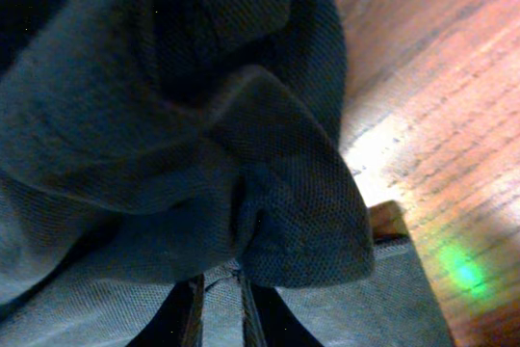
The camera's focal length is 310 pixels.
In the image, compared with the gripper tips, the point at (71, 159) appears higher.
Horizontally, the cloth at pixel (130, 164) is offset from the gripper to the left.
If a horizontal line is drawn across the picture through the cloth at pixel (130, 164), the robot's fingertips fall below it.
